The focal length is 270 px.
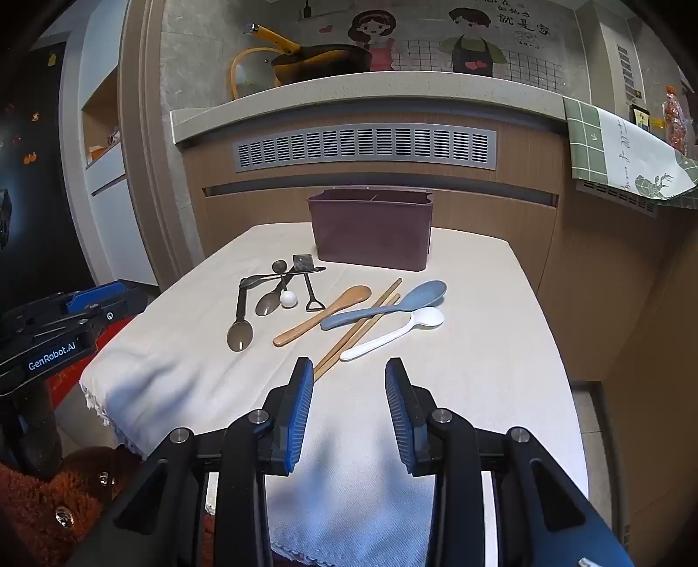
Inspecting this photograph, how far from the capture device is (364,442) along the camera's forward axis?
0.182 meters

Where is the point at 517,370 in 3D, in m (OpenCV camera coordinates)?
(0.168, 0.074, 0.221)

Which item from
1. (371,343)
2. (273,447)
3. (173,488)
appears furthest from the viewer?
(371,343)

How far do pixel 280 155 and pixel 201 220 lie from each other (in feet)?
1.124

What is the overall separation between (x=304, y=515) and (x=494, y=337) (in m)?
0.251

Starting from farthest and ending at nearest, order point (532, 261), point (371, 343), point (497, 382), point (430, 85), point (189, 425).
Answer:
1. point (532, 261)
2. point (430, 85)
3. point (371, 343)
4. point (497, 382)
5. point (189, 425)

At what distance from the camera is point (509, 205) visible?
447 mm

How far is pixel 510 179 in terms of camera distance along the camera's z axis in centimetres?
41.9

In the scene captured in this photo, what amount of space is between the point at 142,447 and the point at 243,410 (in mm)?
112

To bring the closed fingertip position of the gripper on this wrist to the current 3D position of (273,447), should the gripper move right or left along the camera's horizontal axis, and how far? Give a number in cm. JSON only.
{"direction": "left", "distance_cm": 2.2}

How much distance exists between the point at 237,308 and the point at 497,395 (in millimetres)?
323

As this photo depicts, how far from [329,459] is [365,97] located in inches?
21.46

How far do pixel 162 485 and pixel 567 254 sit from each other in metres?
0.685

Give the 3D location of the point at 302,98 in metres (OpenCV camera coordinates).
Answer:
(-0.089, -0.397, 0.428)

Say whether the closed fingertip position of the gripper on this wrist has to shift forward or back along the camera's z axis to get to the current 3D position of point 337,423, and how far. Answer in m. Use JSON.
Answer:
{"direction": "forward", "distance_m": 0.069}

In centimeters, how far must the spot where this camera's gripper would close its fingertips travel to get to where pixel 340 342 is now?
14.5

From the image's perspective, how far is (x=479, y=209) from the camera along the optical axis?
1.558 ft

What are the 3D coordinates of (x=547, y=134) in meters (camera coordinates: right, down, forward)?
(0.386, -0.312, 0.339)

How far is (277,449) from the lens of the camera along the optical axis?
66 mm

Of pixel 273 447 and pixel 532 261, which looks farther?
pixel 532 261

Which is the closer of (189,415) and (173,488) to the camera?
(173,488)

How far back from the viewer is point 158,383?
0.229m

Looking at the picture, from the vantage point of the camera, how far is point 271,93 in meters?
0.432

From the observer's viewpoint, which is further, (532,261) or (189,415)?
(532,261)

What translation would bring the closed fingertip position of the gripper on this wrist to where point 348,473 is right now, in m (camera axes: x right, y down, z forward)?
(-0.001, 0.090, 0.032)

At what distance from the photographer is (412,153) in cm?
45.8

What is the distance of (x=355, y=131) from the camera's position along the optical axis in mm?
464
